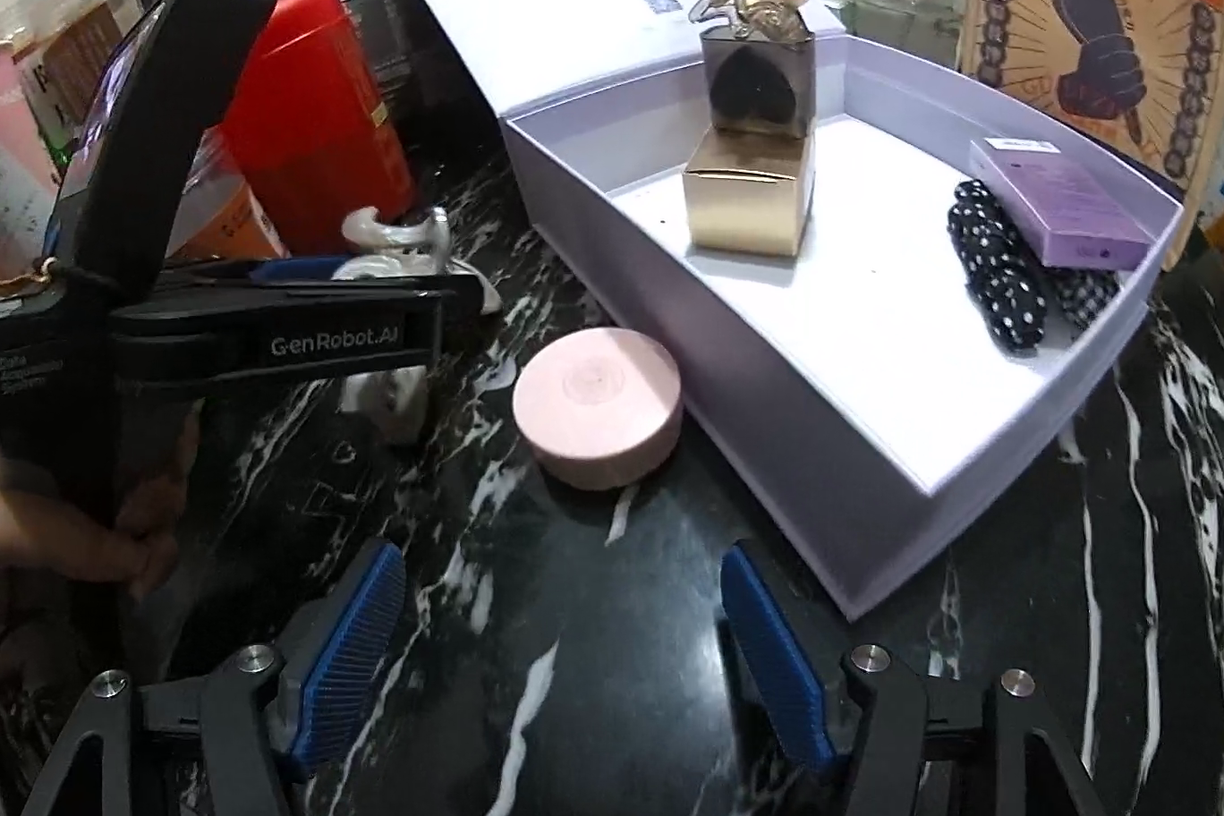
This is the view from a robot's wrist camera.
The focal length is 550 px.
<question>If the box at pixel (835,365) were dragged vertically to the bottom of the photo, would the bottom-right quarter contain it?
[A] no
[B] yes</question>
<answer>[B] yes</answer>
<question>Compared with the spot now at the image centre, does the box at pixel (835,365) slip out of the picture earlier or later when the camera turns right?
[A] earlier
[B] later</question>
<answer>[B] later</answer>
